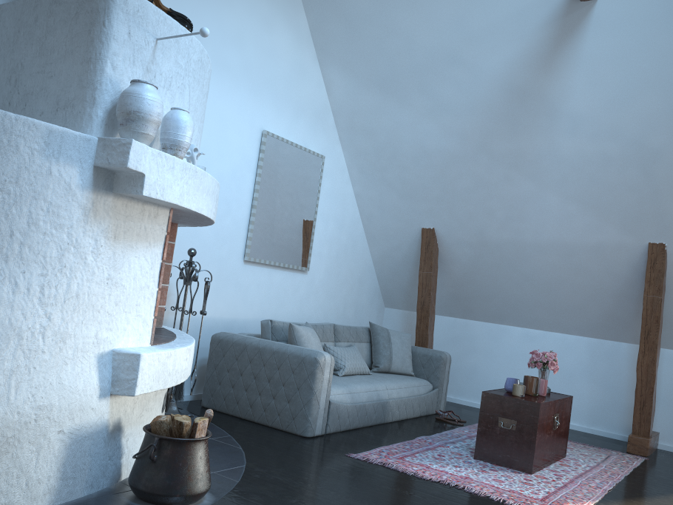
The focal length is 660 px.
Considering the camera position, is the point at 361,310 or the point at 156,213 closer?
the point at 156,213

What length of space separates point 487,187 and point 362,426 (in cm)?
262

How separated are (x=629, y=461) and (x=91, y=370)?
4.45 metres

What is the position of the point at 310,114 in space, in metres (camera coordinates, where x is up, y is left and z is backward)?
(1.36, 0.25, -6.50)

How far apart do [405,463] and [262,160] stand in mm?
2954

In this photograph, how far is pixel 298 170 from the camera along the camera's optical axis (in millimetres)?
6350

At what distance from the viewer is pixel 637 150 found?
5.41 meters

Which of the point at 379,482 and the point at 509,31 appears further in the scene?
the point at 509,31

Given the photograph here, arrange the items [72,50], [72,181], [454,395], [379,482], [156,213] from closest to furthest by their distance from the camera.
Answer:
[72,181], [72,50], [156,213], [379,482], [454,395]

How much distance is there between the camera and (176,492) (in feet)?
9.59

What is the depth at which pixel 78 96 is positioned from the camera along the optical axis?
2.96 meters

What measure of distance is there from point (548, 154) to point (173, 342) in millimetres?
3799

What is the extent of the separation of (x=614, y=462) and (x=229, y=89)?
4.39 metres

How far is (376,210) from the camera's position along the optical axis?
7.24 meters

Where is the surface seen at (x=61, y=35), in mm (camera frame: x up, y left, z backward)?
(1018, 1295, -3079)

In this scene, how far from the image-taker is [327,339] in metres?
5.87

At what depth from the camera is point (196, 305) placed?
213 inches

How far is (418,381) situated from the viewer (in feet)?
20.5

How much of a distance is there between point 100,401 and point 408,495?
174cm

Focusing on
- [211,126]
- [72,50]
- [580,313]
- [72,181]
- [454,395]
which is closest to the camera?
[72,181]

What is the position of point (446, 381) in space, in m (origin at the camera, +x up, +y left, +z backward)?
(-1.29, -1.10, -6.57)

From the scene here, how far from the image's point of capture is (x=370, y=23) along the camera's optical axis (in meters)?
6.00

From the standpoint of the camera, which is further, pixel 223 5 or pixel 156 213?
pixel 223 5
